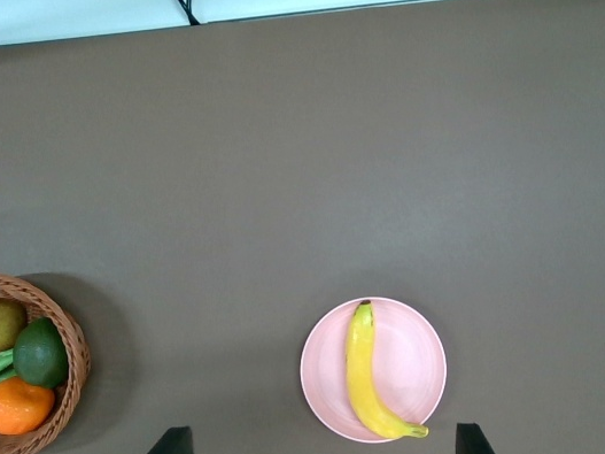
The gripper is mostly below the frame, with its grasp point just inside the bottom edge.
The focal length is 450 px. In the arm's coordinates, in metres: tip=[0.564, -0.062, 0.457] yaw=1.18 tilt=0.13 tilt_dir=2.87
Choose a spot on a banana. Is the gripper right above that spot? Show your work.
Banana: pixel (367, 406)
Where the gripper would land: (349, 319)
Offset right in the picture ≈ 0.024 m
Offset up in the picture ≈ -0.113 m
Picture right, in the arm's axes = (cos(yaw), sin(yaw)) = (cos(1.18), sin(1.18)) = (0.381, 0.925)
Picture up, in the arm's axes = (-sin(yaw), cos(yaw)) = (-0.925, 0.381)
Move = offset right × picture right + offset up × picture up = 0.024 × (0.381, 0.925) + (-0.113) × (-0.925, 0.381) = (0.114, -0.021) m
New position = tip + move = (0.564, -0.062) + (0.114, -0.021) = (0.678, -0.083) m
Length of the move = √(0.114² + (-0.021)²) = 0.116 m
Lined up (within 0.02 m)? 0.116 ≥ 0.02, so no
